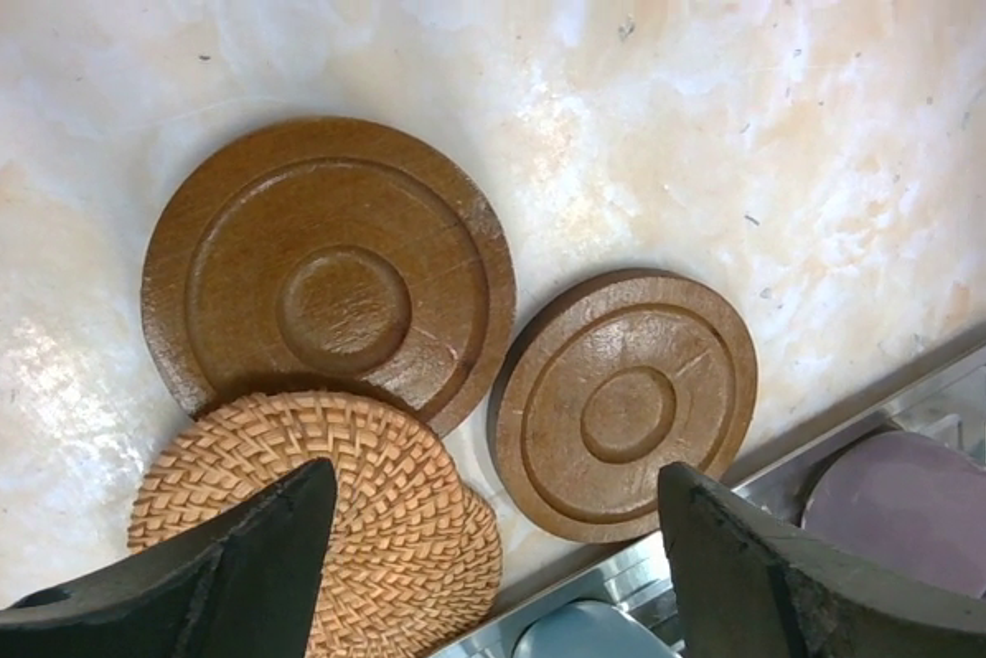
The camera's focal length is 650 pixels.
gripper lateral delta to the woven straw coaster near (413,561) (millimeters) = 30 to the left
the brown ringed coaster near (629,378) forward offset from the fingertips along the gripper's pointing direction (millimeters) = 79
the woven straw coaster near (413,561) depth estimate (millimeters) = 231
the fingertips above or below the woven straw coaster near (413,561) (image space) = above
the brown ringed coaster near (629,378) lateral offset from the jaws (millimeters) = 49 to the right
